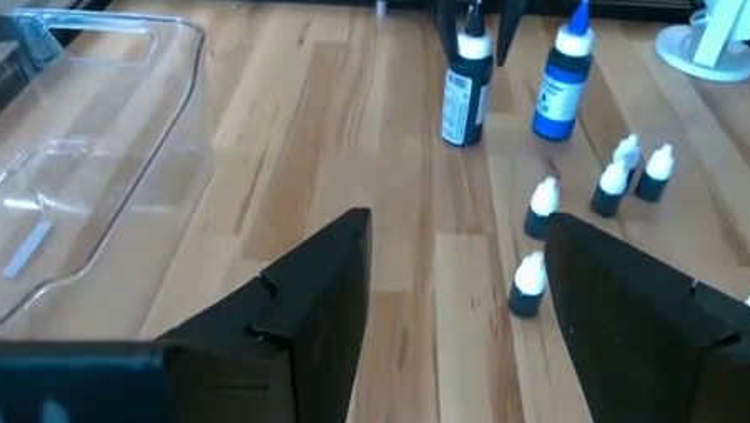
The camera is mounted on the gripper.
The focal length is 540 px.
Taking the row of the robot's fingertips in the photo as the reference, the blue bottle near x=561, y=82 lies above it.
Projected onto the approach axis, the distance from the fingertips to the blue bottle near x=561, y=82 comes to 12.7 inches.
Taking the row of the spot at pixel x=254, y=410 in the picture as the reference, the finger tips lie above it.
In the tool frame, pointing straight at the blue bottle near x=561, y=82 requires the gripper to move down.
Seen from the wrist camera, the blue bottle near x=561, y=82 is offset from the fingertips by 4.0 inches right.
